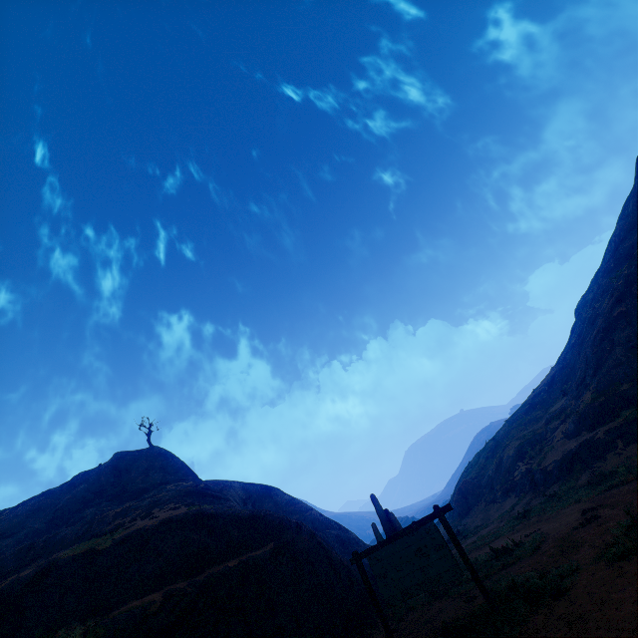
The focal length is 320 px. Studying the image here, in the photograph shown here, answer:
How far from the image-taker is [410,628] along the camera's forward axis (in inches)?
358

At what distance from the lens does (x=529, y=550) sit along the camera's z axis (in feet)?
33.7

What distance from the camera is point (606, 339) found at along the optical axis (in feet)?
77.7

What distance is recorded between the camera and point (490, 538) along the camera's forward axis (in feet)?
54.2

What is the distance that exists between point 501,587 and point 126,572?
1259cm

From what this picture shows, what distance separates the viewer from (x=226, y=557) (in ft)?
42.1

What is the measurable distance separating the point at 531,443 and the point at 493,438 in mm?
15536

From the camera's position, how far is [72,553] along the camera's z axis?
45.1 ft

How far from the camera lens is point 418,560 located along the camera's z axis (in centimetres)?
779

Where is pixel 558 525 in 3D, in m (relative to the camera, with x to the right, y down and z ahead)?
(8.78, 7.58, 11.69)

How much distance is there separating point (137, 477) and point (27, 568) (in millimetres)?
14670

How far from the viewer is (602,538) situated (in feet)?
26.6

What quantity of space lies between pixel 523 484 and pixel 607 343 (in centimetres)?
1244

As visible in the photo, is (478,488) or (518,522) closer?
(518,522)

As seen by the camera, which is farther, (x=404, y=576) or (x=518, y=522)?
(x=518, y=522)

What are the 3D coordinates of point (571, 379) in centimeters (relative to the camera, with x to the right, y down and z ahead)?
(2679, 639, 3381)

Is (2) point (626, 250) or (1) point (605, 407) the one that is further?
(2) point (626, 250)

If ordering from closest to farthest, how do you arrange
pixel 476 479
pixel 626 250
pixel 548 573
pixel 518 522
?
pixel 548 573, pixel 518 522, pixel 626 250, pixel 476 479

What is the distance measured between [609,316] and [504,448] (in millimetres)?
17649

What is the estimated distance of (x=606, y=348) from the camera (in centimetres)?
2345

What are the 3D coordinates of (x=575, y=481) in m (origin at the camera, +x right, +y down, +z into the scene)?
(14.08, 8.94, 17.50)

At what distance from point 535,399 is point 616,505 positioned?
1393 inches

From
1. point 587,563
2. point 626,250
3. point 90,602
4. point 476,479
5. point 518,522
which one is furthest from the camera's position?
point 476,479
